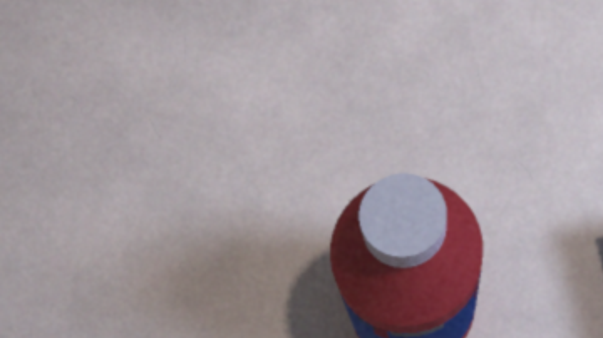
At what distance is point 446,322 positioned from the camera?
34.2 centimetres

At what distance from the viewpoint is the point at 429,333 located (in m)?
0.348

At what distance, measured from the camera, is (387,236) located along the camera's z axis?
30.4 cm

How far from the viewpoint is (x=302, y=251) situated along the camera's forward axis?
17.35 inches
